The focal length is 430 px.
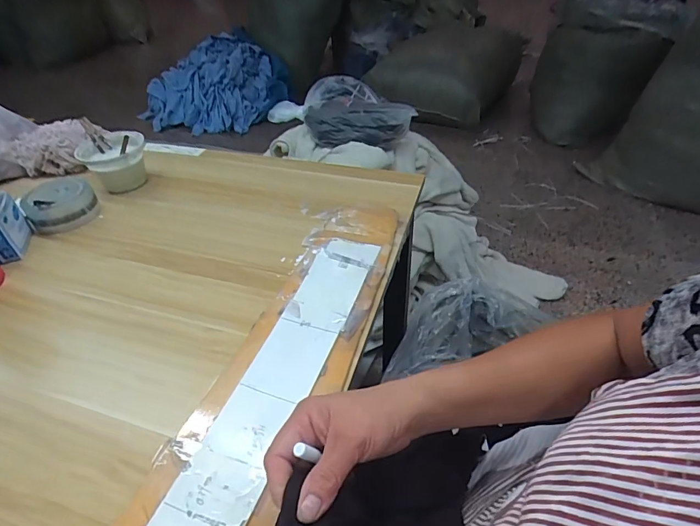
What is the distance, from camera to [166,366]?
472 mm

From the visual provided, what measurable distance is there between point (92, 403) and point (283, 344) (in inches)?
8.09

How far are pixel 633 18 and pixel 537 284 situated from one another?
1.358 meters

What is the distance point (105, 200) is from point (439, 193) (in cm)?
87.2

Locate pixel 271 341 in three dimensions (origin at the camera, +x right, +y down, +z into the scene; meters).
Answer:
(-0.089, 0.090, 0.485)

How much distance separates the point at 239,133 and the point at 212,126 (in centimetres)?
14.5

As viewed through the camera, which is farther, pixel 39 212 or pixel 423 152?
pixel 423 152

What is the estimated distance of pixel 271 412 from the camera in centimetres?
42.2

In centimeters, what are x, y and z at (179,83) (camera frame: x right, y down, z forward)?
(-92.2, -97.0, 230.9)

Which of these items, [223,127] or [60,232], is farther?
[223,127]

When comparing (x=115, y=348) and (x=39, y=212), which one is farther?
(x=39, y=212)

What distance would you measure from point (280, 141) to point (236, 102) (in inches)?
54.00

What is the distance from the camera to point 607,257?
1579 millimetres

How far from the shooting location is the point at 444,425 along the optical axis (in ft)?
1.170

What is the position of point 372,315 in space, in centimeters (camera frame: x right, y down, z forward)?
(2.8, 6.4, 52.1)

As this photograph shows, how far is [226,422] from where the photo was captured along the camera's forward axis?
16.29 inches

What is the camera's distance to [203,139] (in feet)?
7.881

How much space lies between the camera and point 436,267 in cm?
126.7

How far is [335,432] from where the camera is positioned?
301 millimetres

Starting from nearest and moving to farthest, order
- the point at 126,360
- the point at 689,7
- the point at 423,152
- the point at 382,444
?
1. the point at 382,444
2. the point at 126,360
3. the point at 423,152
4. the point at 689,7

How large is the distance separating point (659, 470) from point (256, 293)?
0.450m

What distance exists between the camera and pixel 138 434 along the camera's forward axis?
419mm

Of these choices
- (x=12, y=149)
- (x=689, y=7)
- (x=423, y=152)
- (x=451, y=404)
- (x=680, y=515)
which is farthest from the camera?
(x=689, y=7)
